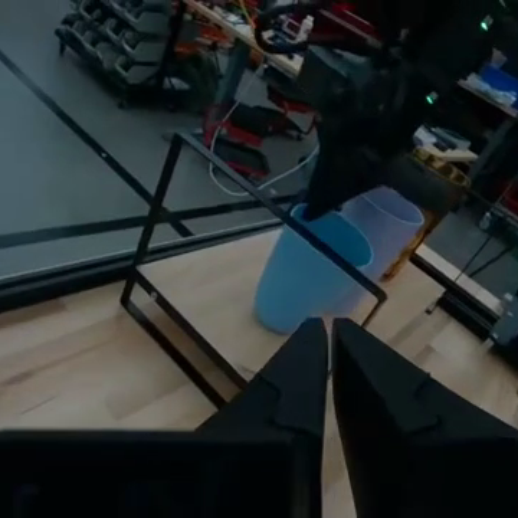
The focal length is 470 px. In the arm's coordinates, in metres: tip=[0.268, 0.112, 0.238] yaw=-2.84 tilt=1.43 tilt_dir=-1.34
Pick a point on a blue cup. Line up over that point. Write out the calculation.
Blue cup: pixel (304, 285)
Where the gripper would land: below the picture
Gap right in the picture ≈ 0.057 m
Gap up in the picture ≈ 0.234 m
Picture right, in the arm's axes = (cos(yaw), sin(yaw)) = (cos(-2.84), sin(-2.84)) = (-0.955, -0.297)
Picture up, in the arm's axes = (-sin(yaw), cos(yaw)) = (0.297, -0.955)
Move = gap right * picture right + gap up * picture up = 0.057 * (-0.955, -0.297) + 0.234 * (0.297, -0.955) = (0.015, -0.240) m
Goal = tip + move = (0.268, 0.112) + (0.015, -0.240) = (0.283, -0.128) m
Distance to move = sqrt(0.015^2 + (-0.240)^2) = 0.240 m
Lined up before moving (within 0.02 m)? 0.240 >= 0.02, so no
